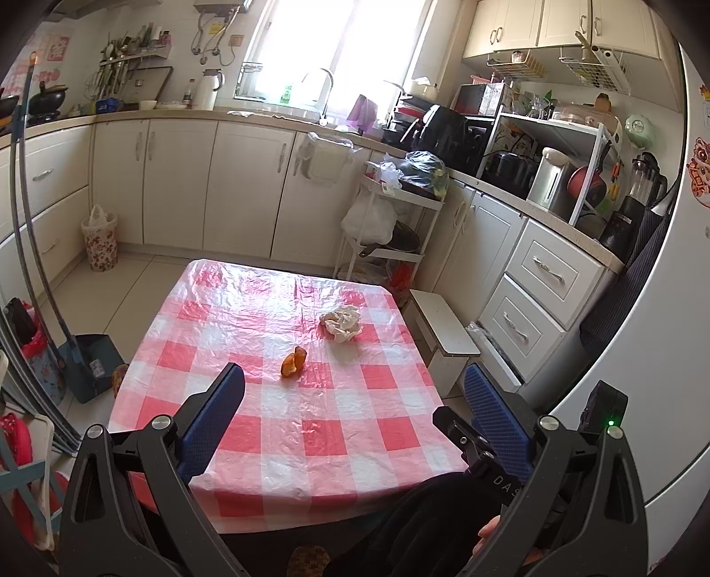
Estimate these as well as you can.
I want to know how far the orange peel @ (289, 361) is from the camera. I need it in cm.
39.0 cm.
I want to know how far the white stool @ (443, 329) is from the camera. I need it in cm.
93.5 cm.
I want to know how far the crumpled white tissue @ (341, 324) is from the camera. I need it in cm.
48.7 cm.
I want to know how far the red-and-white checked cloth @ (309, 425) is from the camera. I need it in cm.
32.8 cm.
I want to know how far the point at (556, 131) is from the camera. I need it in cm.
80.3 cm.
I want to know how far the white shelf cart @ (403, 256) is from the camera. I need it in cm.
125.1 cm.
